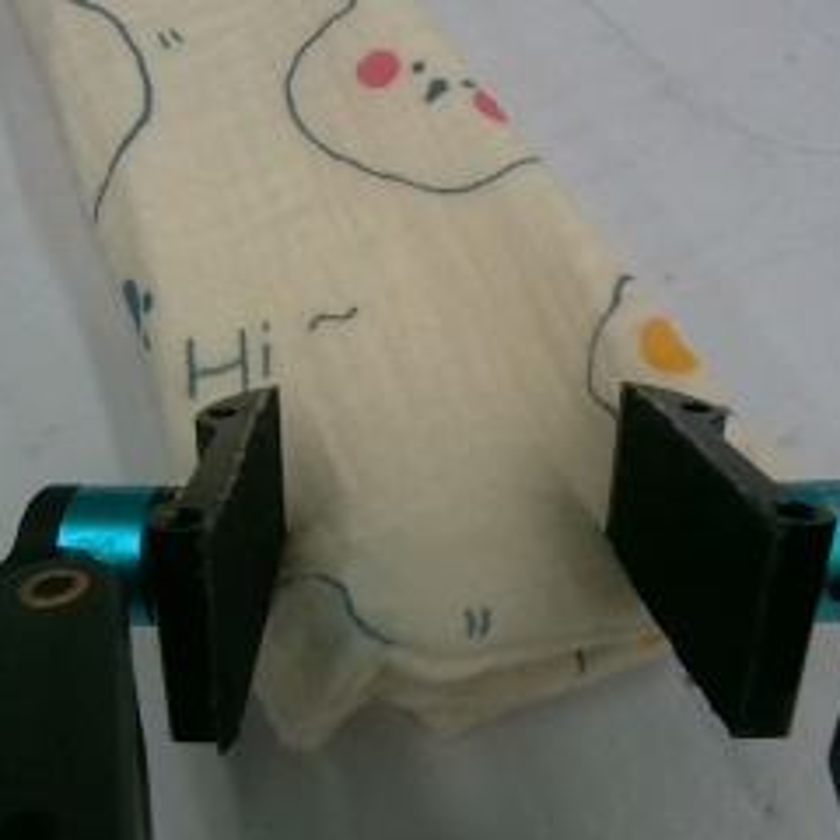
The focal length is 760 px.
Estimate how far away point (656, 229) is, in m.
0.14
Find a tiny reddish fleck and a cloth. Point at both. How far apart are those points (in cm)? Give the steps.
Tiny reddish fleck: pixel (379, 68), depth: about 16.1 cm
Cloth: pixel (358, 253), depth: about 13.5 cm
Gap in the image plane: about 4.5 cm
Depth gap = 16.1 - 13.5 = 2.6 cm
Straight-line distance = sqrt(gap in the image plane^2 + depth gap^2) = sqrt(4.5^2 + 2.6^2) = 5.2 cm
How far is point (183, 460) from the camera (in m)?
0.11
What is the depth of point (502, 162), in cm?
14.3
